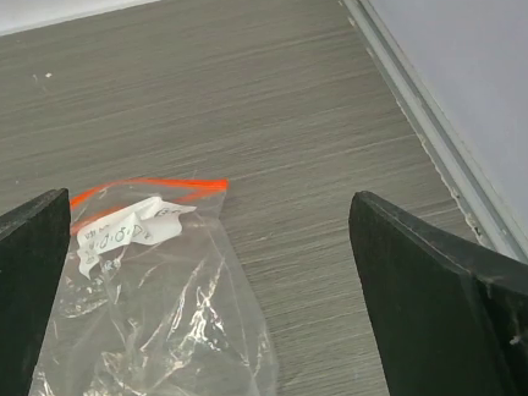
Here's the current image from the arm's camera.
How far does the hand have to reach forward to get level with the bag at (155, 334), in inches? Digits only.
2.0
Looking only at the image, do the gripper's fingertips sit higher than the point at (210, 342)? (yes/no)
yes
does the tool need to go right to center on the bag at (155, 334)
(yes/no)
no
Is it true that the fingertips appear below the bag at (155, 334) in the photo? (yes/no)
no
